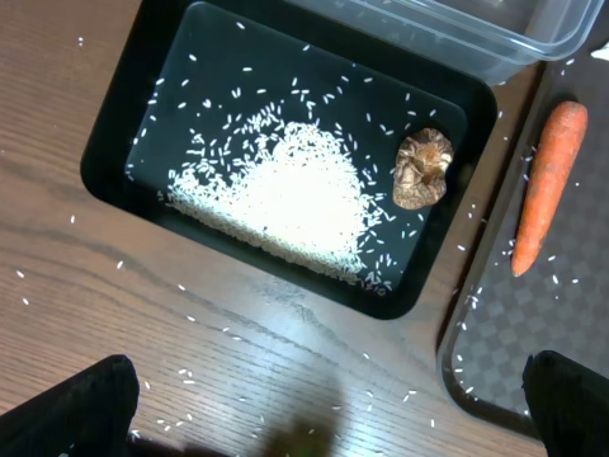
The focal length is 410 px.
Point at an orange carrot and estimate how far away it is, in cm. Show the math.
Pixel: (566, 125)
Endpoints: (515, 276), (573, 103)
Size in the image = √((573 - 515)² + (276 - 103)²) = 182 px
Actual size ≈ 13.5 cm
Distance from the camera = focal length · actual size / size in the image = 410 · 13.5 / 182 = 30.4 cm
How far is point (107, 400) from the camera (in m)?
0.084
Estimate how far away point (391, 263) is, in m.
0.335
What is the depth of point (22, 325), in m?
0.356
